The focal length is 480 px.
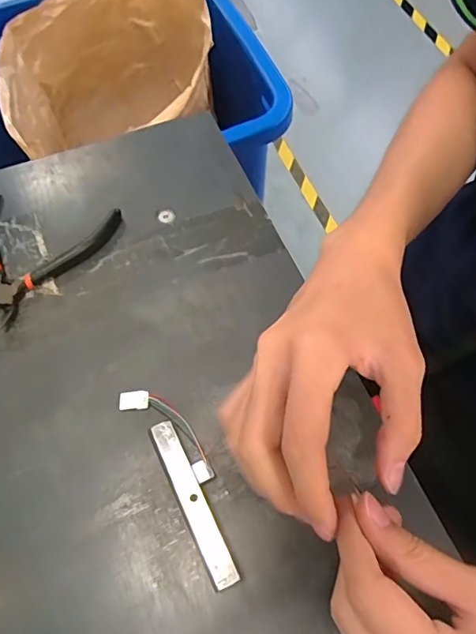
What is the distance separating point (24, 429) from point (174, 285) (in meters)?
0.137

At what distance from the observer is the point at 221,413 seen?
260 millimetres

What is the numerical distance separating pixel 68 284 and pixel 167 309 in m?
0.076

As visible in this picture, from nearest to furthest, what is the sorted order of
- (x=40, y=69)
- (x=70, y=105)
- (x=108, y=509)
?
(x=108, y=509), (x=40, y=69), (x=70, y=105)

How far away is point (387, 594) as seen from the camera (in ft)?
0.604

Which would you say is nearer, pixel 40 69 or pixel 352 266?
pixel 352 266

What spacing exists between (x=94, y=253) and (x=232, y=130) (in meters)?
0.373

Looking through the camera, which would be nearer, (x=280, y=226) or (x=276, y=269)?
(x=276, y=269)

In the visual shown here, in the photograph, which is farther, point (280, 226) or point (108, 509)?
point (280, 226)

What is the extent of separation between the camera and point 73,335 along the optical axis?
33.1 centimetres

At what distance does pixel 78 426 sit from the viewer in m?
0.304

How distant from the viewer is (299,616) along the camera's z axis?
25.4 centimetres

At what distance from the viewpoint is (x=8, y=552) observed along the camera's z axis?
0.896 feet

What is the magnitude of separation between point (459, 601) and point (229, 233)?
0.276 metres

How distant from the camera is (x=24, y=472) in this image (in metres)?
0.292

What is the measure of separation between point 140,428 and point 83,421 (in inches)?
1.43

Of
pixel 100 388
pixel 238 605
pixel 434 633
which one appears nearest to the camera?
pixel 434 633

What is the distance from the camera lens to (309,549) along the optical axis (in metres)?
0.274

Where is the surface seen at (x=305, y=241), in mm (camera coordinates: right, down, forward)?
(202, -221, 1421)

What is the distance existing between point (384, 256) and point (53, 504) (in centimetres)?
24.1

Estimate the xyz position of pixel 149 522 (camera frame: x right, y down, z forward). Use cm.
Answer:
(-5.1, 11.9, 27.8)

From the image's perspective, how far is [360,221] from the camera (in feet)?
0.990

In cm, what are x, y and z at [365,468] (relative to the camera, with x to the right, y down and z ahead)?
(7.9, 9.4, 29.1)
